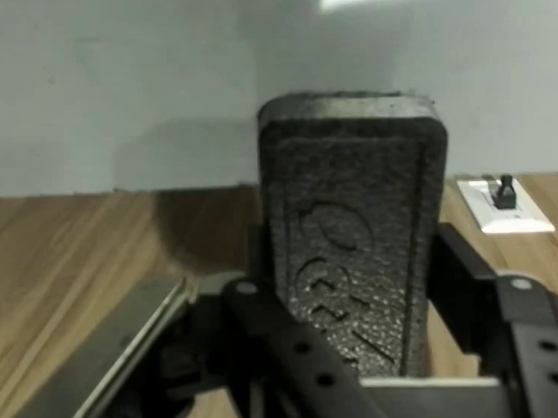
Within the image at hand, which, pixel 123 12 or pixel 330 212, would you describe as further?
pixel 123 12

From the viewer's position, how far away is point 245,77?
22.1 centimetres

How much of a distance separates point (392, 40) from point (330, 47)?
0.023m

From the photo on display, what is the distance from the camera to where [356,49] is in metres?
0.212

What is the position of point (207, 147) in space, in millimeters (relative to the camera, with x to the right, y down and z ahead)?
(-31, -26, 237)

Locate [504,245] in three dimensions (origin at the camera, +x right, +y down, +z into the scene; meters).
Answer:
(0.264, 0.042, 0.661)

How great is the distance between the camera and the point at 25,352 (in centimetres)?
56.5

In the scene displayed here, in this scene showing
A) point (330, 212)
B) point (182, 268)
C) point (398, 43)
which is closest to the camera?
point (330, 212)

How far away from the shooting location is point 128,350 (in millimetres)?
103

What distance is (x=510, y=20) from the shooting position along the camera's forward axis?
203 millimetres

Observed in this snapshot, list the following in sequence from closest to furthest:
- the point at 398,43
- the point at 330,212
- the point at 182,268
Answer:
the point at 330,212
the point at 398,43
the point at 182,268

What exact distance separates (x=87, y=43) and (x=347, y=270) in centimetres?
14.2

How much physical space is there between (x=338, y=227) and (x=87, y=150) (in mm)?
140

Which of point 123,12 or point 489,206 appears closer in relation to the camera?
point 123,12

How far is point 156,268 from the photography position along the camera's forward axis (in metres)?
0.682

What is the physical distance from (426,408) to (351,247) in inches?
2.55

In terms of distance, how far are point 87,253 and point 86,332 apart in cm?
17.2

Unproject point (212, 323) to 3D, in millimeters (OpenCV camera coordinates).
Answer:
(-15, 26, 125)

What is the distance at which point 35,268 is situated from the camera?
0.708 m

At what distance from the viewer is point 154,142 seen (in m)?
0.238

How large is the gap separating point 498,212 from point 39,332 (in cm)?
56.9

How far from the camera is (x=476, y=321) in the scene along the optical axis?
136mm
